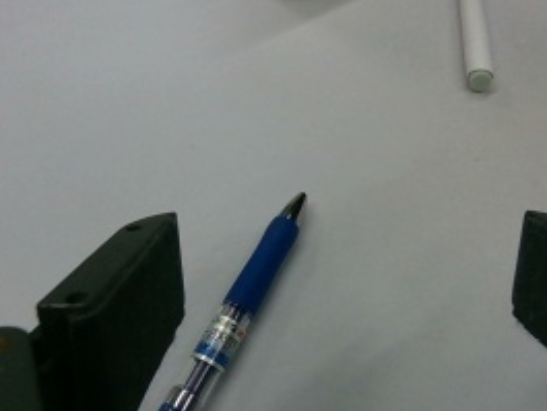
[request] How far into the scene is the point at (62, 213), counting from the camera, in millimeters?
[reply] Approximately 205 mm.
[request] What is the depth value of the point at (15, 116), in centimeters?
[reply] That's 25.8 cm.
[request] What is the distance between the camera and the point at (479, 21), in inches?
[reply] It's 9.5 in away.
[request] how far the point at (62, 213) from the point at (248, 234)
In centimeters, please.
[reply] Around 8.6 cm, point to point.
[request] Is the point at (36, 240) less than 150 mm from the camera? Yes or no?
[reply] No
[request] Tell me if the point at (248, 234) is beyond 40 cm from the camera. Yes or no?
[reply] No
